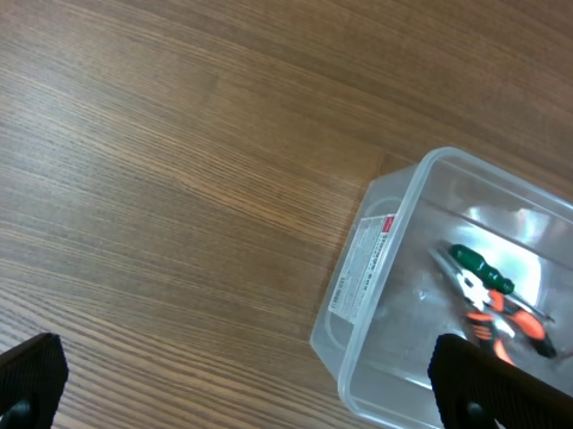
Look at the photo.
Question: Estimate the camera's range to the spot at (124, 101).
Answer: 30.3 centimeters

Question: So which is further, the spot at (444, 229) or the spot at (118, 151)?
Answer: the spot at (444, 229)

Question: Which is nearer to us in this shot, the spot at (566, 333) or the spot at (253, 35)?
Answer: the spot at (253, 35)

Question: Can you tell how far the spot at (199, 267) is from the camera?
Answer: 31.5 centimeters

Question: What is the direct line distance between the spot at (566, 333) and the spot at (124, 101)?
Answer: 47.3 centimeters

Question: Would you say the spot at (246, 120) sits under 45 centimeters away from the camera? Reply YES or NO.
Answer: YES

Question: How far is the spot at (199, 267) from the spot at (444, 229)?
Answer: 22.8 centimeters

